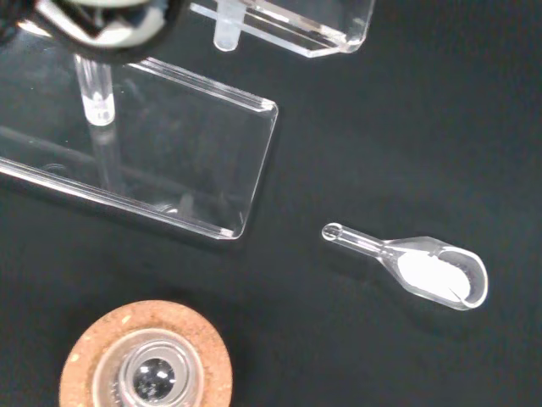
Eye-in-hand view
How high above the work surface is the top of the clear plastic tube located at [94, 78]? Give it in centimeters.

6.2cm.

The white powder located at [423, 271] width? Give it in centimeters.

2.1cm.

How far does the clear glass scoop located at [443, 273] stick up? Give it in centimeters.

2.1cm.

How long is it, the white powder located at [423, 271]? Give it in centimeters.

4.8cm.

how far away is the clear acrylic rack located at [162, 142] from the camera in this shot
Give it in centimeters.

31.2cm.

